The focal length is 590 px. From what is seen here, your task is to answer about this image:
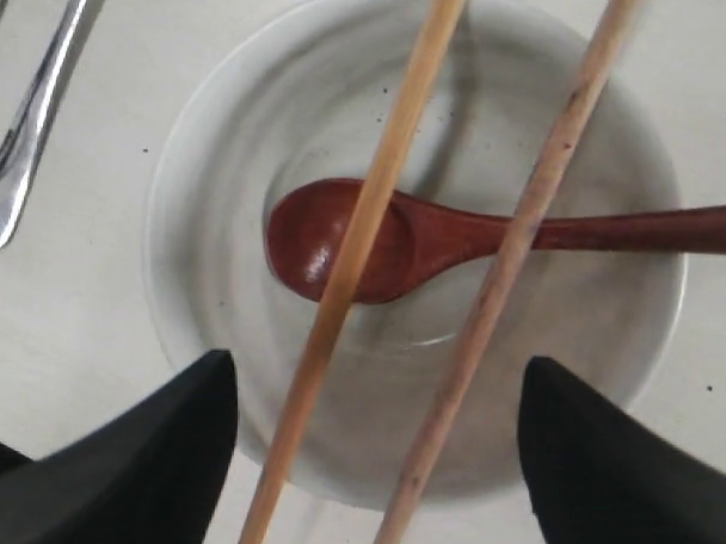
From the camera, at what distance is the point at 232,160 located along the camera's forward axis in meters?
0.163

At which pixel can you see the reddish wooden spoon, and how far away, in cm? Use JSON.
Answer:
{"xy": [330, 241], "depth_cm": 17.5}

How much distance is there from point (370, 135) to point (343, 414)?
8.6cm

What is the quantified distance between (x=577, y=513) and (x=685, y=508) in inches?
1.10

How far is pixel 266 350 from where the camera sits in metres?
0.180

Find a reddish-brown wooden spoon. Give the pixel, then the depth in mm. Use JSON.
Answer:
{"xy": [299, 241], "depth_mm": 180}

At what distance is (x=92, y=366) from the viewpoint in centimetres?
22.2

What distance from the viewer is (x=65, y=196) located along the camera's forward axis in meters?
0.210

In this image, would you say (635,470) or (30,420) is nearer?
(635,470)

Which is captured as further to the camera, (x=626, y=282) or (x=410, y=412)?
(x=410, y=412)

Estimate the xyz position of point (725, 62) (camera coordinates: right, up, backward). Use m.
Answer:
(0.109, 0.063, -0.176)

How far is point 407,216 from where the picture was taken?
6.47 inches

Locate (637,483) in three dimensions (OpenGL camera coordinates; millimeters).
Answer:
(34, -26, -74)

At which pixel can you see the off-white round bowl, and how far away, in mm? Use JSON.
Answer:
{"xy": [210, 189], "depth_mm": 160}

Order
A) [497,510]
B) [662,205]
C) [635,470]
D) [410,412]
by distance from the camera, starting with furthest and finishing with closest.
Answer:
[497,510] → [410,412] → [662,205] → [635,470]

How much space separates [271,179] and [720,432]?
168 mm

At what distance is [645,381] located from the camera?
14.1cm

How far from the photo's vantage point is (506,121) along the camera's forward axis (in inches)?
6.80

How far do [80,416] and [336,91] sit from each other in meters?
0.157

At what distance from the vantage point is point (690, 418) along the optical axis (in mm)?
197
